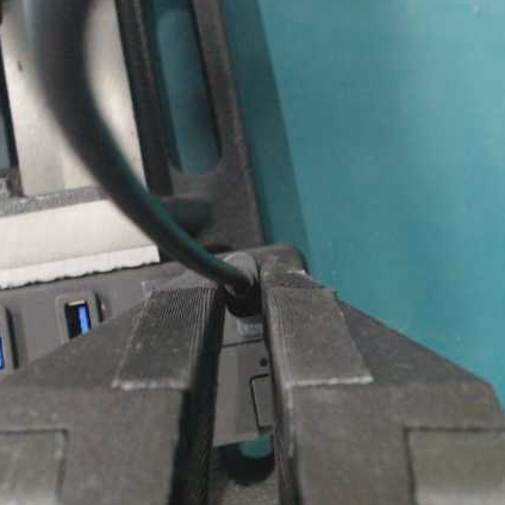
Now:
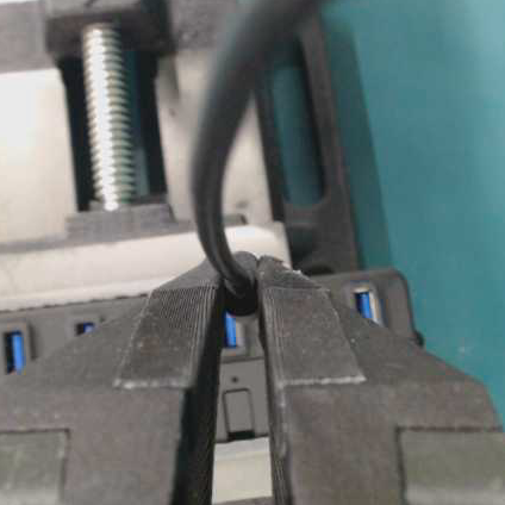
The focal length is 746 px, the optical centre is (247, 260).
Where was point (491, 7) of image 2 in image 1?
out of view
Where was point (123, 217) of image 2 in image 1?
out of view
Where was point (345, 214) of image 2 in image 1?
[245, 181]
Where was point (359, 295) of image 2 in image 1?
hidden
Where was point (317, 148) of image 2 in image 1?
[210, 104]
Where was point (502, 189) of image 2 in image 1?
[431, 143]
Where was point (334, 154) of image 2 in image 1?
[228, 109]
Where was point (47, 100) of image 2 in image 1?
out of view
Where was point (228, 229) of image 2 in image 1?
[80, 204]
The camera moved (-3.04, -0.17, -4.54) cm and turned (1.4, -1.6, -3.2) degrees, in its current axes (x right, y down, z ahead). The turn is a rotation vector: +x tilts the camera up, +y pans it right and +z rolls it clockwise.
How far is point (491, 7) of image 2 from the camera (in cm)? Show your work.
In image 1: out of view, so can't triangulate
Depth by eye ≈ 31.3 cm
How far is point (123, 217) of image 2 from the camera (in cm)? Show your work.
In image 1: out of view, so can't triangulate
Depth by eye ≈ 24.1 cm
